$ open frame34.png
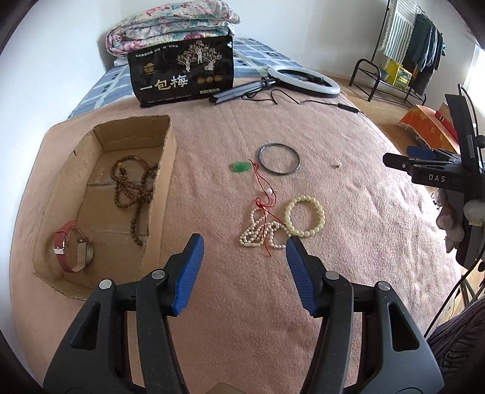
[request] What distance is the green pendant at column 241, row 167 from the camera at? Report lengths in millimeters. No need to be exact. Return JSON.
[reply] {"answer_mm": 282}
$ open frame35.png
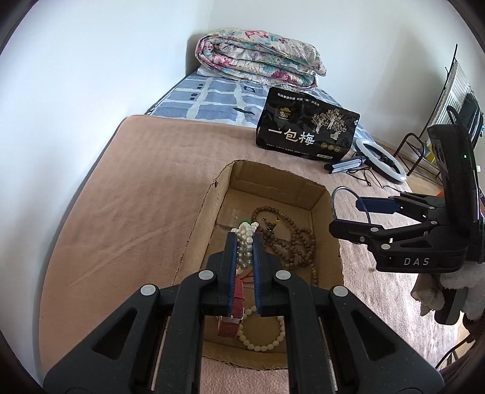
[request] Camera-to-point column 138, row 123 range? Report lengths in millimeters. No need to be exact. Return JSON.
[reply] {"answer_mm": 392}
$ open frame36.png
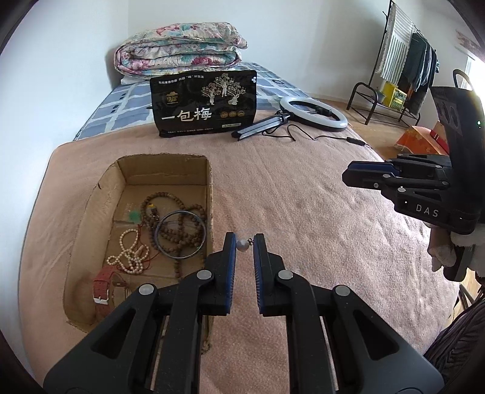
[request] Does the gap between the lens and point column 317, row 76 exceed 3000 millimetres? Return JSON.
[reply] {"answer": false}
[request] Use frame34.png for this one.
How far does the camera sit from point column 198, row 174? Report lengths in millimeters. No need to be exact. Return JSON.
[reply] {"answer_mm": 266}
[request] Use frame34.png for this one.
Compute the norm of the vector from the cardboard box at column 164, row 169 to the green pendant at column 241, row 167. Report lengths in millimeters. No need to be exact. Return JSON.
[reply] {"answer_mm": 116}
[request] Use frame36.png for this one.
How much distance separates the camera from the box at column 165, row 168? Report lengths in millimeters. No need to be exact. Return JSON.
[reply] {"answer_mm": 285}
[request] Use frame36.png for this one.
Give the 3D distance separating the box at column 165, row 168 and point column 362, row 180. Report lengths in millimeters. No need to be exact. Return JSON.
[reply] {"answer_mm": 275}
